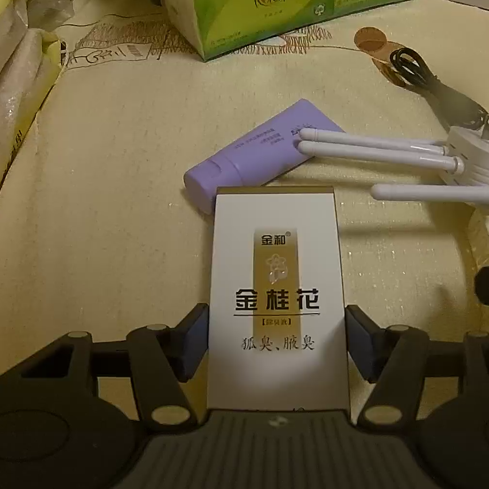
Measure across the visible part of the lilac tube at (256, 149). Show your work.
Real size ≈ 3.3 cm
Opposite edges: (246, 133), (275, 178)
Size in pixels = sqrt((275 - 246)^2 + (178 - 133)^2) = 54 px
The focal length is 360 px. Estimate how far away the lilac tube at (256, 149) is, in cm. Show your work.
Depth = focal length * real size / size in pixels = 360 * 3.3 / 54 = 22.0 cm
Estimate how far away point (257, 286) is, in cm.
14.4
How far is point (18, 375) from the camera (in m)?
0.06
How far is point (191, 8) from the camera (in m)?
0.23
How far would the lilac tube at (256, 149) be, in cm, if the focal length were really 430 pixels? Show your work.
Depth = focal length * real size / size in pixels = 430 * 3.3 / 54 = 26.3 cm
